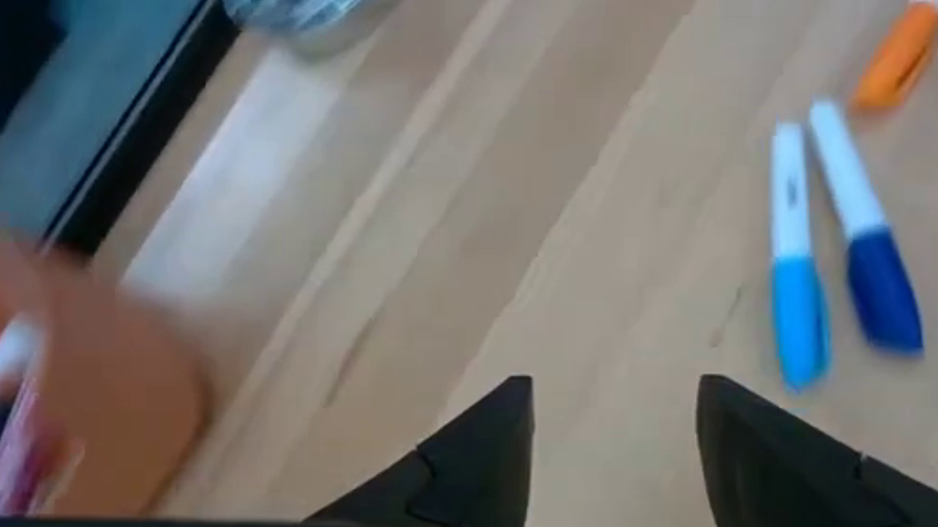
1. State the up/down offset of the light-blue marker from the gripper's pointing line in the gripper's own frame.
3 millimetres up.
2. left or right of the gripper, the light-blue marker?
Right.
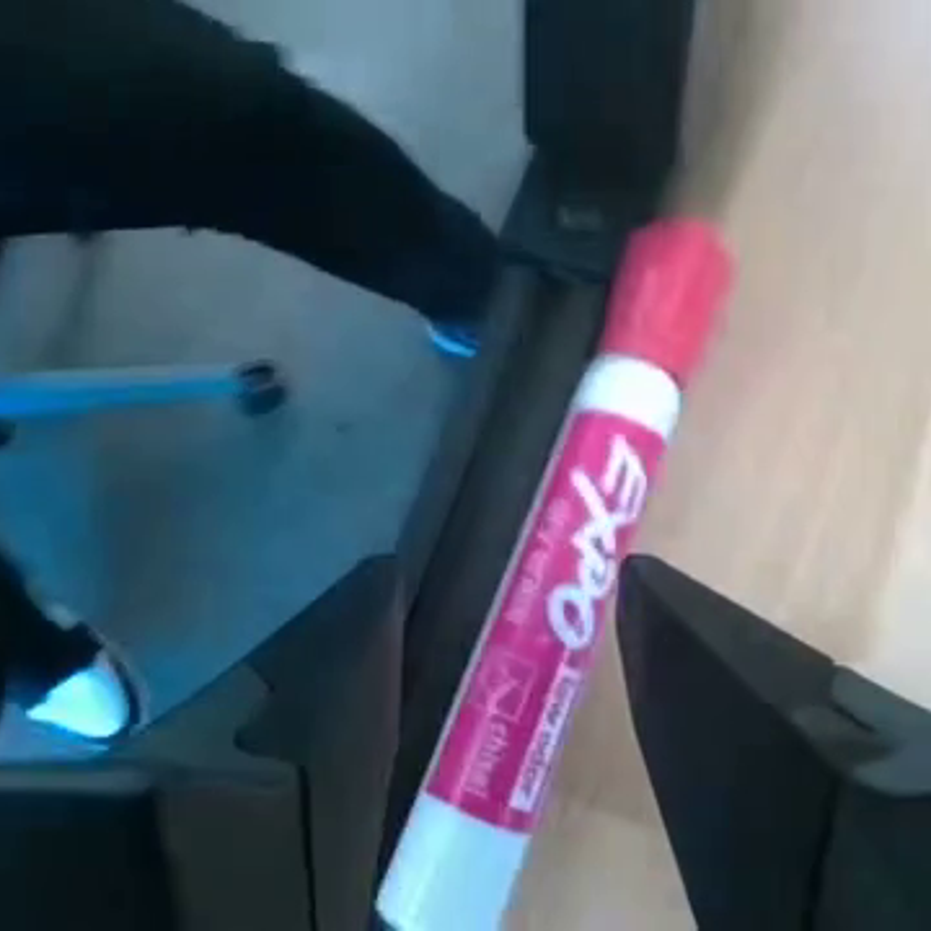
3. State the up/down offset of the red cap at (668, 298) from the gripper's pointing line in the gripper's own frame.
33 millimetres up.
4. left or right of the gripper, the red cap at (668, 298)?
Right.
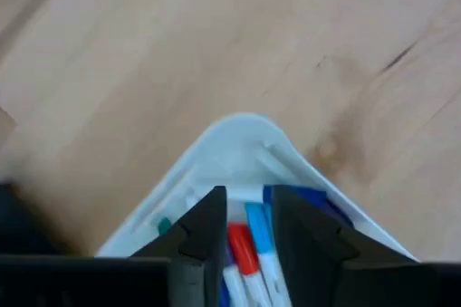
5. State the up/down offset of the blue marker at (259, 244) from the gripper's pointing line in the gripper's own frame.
80 millimetres down.
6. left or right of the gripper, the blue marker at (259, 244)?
Right.
